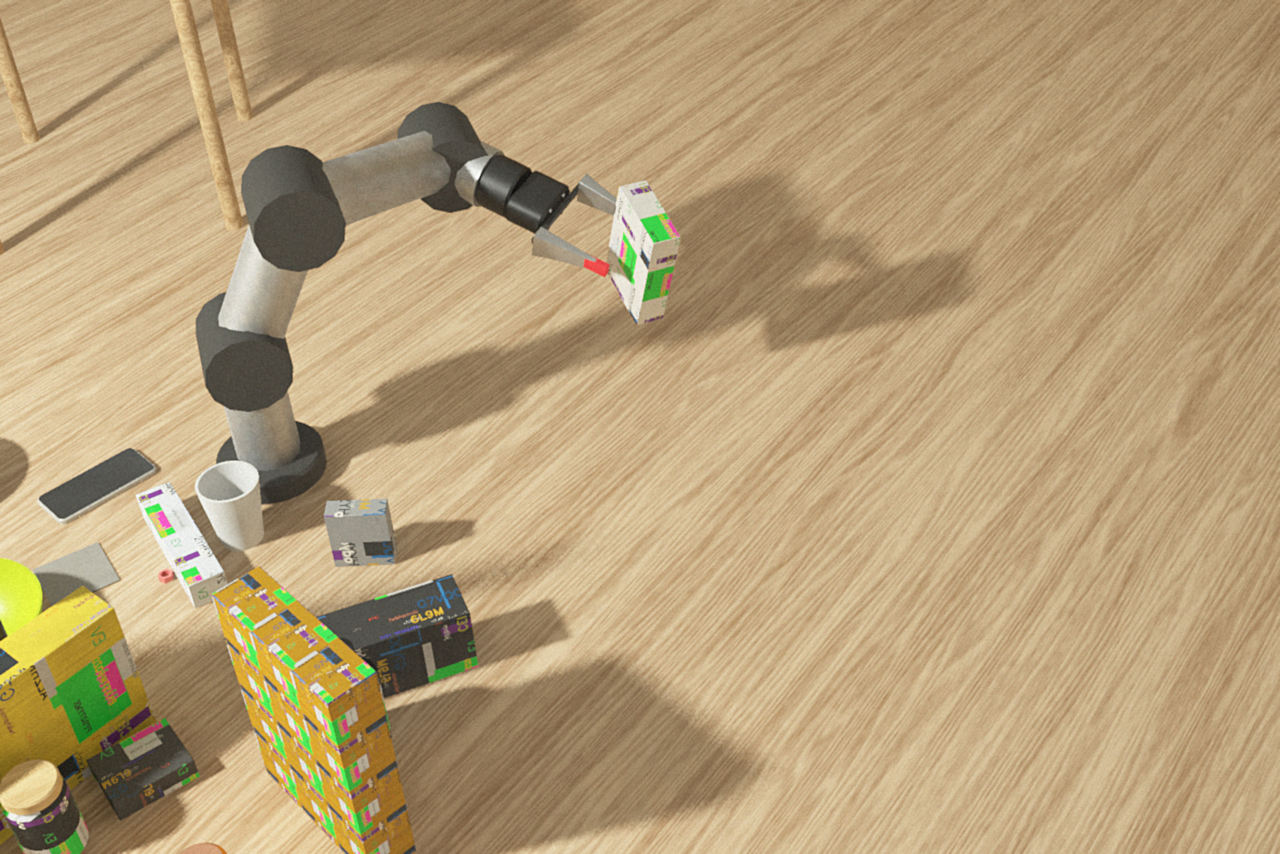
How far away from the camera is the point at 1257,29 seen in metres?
2.860

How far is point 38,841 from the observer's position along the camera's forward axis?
146.4 centimetres

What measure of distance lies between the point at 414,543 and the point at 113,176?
112.7 cm

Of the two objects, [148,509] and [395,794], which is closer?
[395,794]

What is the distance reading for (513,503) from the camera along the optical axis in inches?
74.62

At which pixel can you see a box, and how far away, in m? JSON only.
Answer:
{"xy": [642, 252], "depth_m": 1.869}

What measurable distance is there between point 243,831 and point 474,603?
1.237 ft

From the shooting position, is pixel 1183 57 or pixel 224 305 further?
pixel 1183 57

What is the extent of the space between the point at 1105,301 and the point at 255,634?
1374 mm

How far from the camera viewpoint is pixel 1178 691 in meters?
1.623

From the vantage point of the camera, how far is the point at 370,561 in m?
1.812

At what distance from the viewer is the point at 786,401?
6.676 ft

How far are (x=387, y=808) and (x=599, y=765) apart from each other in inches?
9.67

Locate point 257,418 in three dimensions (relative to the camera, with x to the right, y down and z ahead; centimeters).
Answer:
(-47.5, -1.1, 185.5)

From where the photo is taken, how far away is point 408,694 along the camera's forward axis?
165.8 cm

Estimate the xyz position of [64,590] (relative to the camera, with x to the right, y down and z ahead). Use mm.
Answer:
(-694, 197, 1800)

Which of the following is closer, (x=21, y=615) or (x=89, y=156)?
(x=21, y=615)

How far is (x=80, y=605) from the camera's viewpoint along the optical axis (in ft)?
5.008

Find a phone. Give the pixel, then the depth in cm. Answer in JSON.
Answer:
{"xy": [96, 485], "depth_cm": 193.8}
